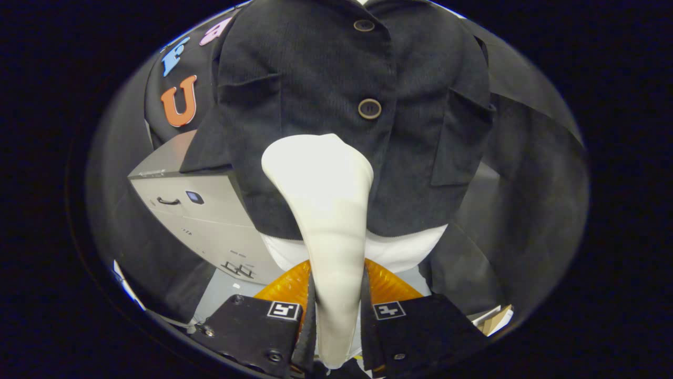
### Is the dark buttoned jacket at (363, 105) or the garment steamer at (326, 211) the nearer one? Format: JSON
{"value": "garment steamer"}

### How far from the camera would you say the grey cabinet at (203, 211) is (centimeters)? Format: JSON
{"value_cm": 28.3}

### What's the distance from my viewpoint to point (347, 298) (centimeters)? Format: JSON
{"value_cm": 9.4}

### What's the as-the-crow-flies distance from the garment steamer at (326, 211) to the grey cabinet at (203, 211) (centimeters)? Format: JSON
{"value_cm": 34.5}

